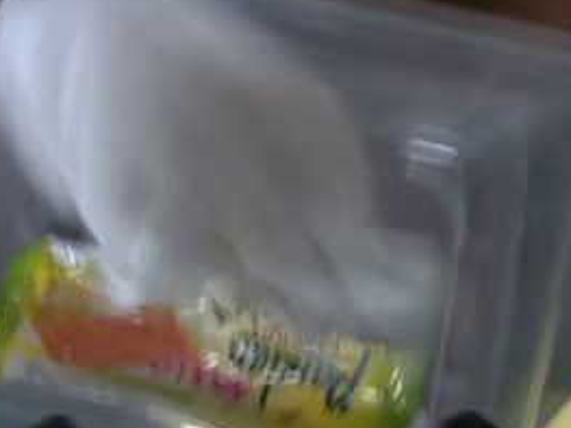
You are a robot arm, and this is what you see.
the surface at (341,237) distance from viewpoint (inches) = 9
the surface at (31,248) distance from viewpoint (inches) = 9
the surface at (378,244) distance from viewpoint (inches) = 9
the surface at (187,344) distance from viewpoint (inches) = 9
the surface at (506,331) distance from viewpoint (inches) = 9
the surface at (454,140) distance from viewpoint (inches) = 9
